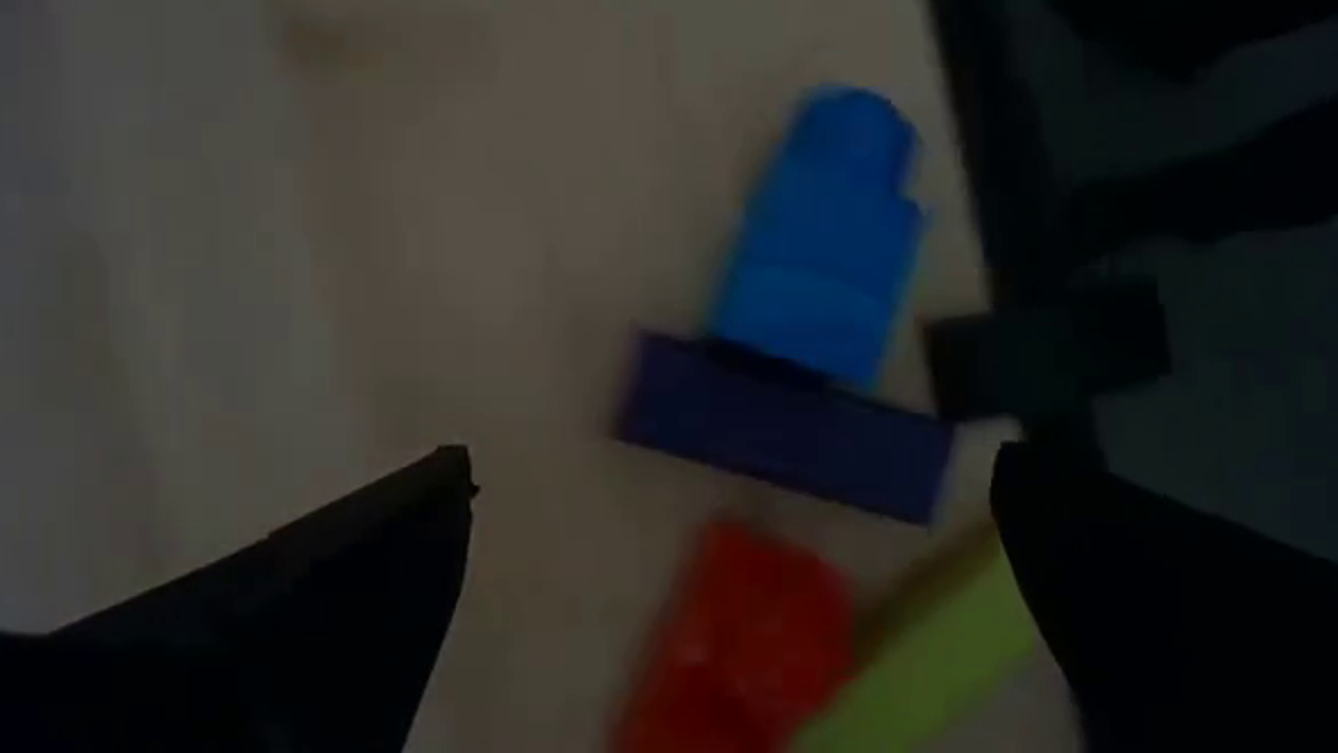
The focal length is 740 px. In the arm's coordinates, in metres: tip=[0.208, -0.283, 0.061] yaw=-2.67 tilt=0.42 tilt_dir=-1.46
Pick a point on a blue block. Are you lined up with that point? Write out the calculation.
Blue block: pixel (722, 413)
Going straight down, the gripper lands at: (691, 453)
Offset right in the image ≈ 0.007 m
Offset up in the image ≈ 0.009 m
Image right, in the arm's axes = (cos(yaw), sin(yaw)) = (cos(-2.67), sin(-2.67)) = (-0.891, -0.454)
Image up, in the arm's axes = (-sin(yaw), cos(yaw)) = (0.454, -0.891)
Move = offset right * image right + offset up * image up = 0.007 * (-0.891, -0.454) + 0.009 * (0.454, -0.891) = (-0.002, -0.011) m
New position = tip + move = (0.208, -0.283) + (-0.002, -0.011) = (0.206, -0.294) m
Distance to move = sqrt((-0.002)^2 + (-0.011)^2) = 0.011 m
Lined up (within 0.02 m)? 0.011 < 0.02, so yes
